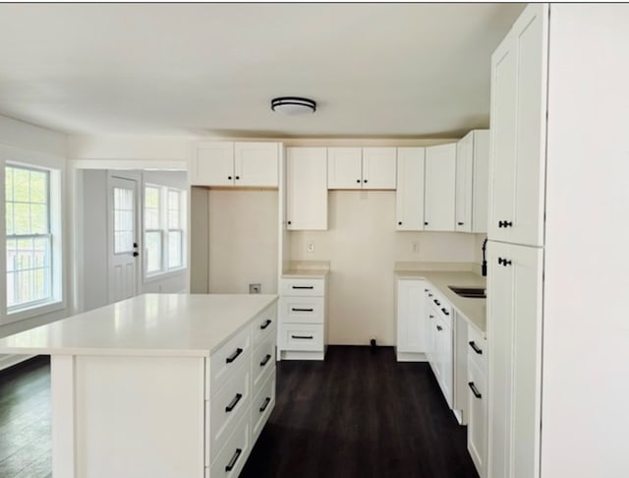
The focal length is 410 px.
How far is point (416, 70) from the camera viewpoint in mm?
2562

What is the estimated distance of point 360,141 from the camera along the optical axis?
454cm

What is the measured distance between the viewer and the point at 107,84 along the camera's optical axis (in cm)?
289

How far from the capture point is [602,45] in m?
1.37

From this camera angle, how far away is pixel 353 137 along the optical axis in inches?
176

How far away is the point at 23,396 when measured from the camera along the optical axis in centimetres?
322

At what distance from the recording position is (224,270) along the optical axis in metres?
4.79

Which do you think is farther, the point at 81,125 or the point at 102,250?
the point at 102,250

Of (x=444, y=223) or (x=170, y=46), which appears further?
(x=444, y=223)

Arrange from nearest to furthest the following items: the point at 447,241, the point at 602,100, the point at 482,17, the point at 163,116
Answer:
1. the point at 602,100
2. the point at 482,17
3. the point at 163,116
4. the point at 447,241

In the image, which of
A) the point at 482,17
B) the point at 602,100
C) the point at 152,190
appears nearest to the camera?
the point at 602,100

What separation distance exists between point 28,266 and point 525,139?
466cm

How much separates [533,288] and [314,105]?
226cm

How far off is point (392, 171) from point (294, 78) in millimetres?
1874

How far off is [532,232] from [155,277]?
5.96m

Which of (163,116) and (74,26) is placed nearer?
(74,26)

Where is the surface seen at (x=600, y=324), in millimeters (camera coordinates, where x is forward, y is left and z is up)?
(1386, -958, -285)

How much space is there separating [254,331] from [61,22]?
1.82 m

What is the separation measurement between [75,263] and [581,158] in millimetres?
4946

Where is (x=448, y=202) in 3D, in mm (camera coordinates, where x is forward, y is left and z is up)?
(4078, -1325, 364)

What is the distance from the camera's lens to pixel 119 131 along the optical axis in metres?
4.42

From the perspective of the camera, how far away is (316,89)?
9.60 ft

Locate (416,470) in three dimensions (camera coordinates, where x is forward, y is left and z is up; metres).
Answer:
(2.31, -0.57, -1.30)
